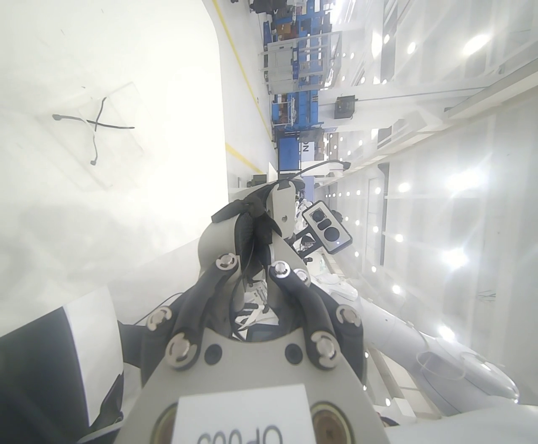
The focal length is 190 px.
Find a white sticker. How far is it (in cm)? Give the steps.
Position in the image: (273, 415)
Edge pixels: (177, 414), (309, 414)
Size in pixels = 309 - 177 = 132 px
True size ~ 3.4 cm
Depth = focal length * true size / size in pixels = 190 * 3.4 / 132 = 4.9 cm
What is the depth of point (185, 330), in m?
0.064
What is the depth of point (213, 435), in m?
0.045
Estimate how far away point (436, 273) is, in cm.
396.3
